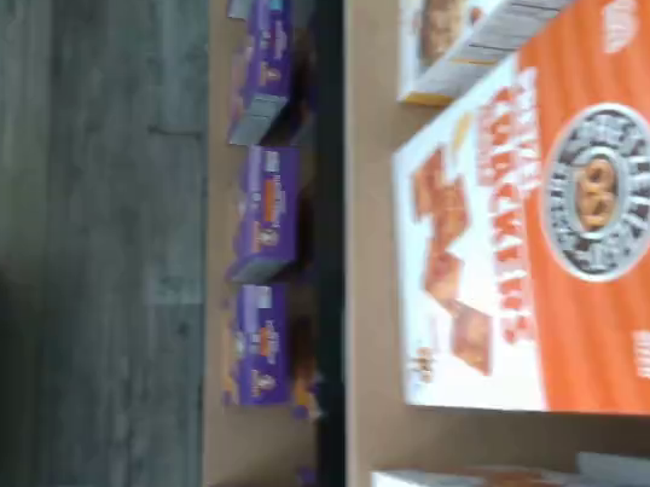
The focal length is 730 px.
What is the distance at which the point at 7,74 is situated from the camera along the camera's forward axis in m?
1.080

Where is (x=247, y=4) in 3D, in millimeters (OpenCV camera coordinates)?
(-116, -355, 1093)

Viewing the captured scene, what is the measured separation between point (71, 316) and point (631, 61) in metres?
0.942

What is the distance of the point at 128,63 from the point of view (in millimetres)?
1137

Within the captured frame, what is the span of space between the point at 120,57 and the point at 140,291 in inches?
14.47

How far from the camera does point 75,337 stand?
1031 millimetres

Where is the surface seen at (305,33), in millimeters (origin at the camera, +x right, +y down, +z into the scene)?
(-28, -299, 1045)

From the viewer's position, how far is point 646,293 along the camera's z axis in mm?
213

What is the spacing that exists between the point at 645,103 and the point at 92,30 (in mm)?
1060

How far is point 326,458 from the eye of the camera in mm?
418

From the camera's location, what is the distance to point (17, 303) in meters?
1.018

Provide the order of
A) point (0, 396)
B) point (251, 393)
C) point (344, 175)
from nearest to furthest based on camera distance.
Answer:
point (344, 175) → point (251, 393) → point (0, 396)

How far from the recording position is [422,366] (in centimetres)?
36.7

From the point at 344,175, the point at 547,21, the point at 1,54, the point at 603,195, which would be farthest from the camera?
the point at 1,54

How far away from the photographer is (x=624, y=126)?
0.225 m

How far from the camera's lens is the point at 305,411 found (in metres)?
0.974

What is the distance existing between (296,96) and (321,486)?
2.329 ft

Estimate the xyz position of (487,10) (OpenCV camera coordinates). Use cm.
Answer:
(7.3, -10.4, 33.0)

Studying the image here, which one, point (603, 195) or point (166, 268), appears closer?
point (603, 195)

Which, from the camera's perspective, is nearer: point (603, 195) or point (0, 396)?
point (603, 195)

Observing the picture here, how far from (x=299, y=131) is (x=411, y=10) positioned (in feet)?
2.083

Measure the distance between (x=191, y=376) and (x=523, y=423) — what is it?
29.04 inches
